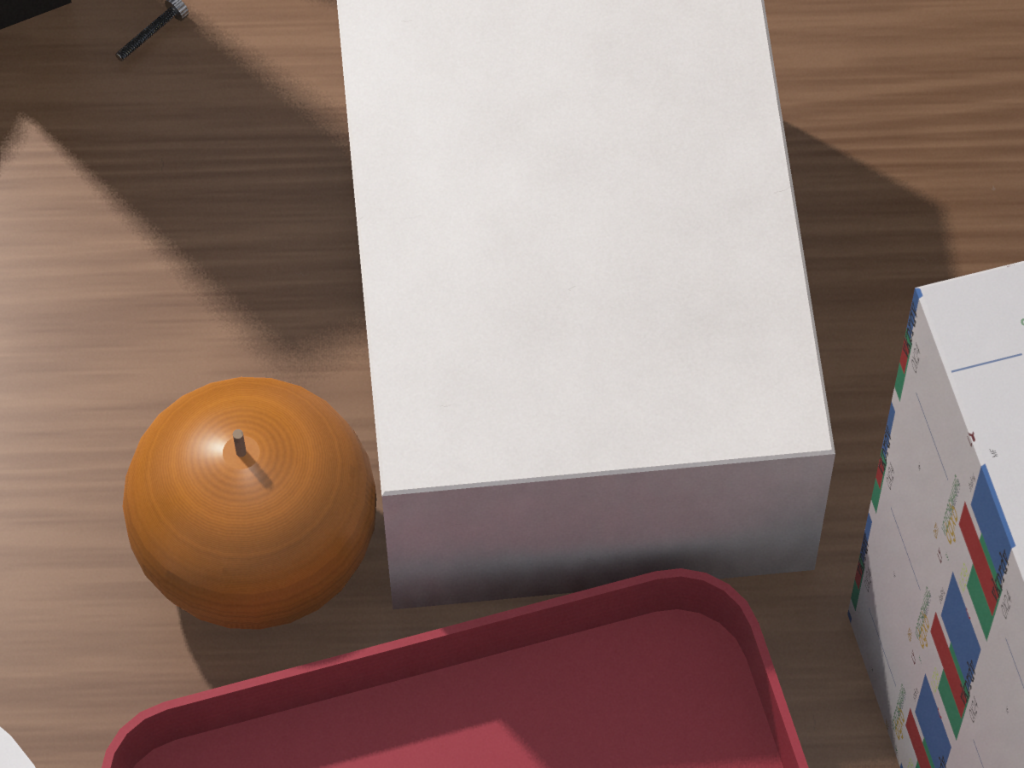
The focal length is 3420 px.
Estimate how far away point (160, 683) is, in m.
0.86
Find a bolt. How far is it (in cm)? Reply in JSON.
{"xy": [154, 26], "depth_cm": 94.0}
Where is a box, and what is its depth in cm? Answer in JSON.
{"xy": [581, 294], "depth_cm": 82.8}
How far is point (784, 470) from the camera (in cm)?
81.4
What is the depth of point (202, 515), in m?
0.82
